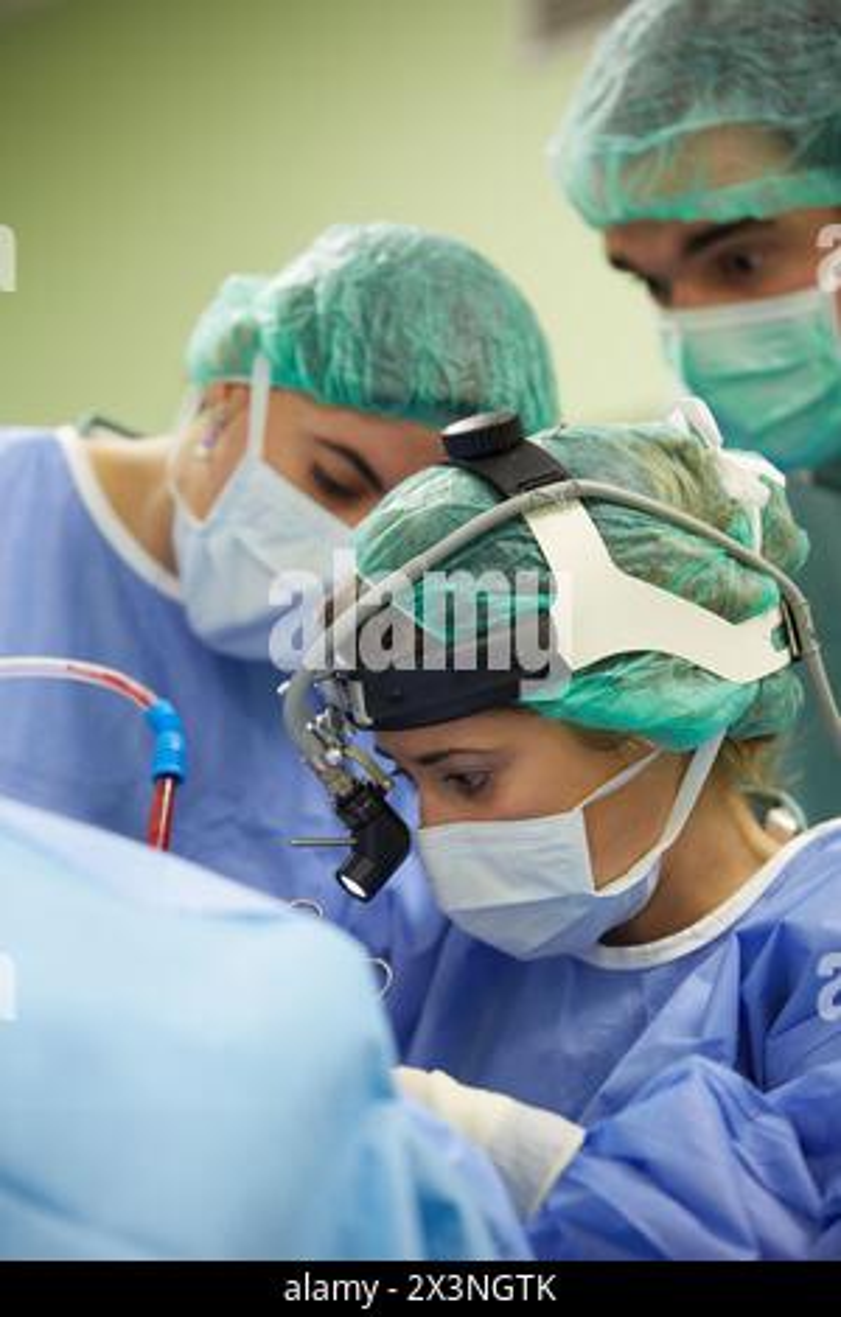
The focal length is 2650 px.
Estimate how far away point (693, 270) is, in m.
1.825
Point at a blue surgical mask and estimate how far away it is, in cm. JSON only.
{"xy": [256, 556], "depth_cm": 173.0}
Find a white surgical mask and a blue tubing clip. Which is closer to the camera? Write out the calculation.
White surgical mask: at (548, 872), depth ≈ 143.9 cm
Blue tubing clip: at (166, 743), depth ≈ 161.0 cm
Compare the depths: 143.9 < 161.0
Answer: white surgical mask
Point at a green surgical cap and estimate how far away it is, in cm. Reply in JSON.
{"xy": [632, 547], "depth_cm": 141.1}
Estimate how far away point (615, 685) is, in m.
1.413
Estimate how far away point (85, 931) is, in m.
1.054
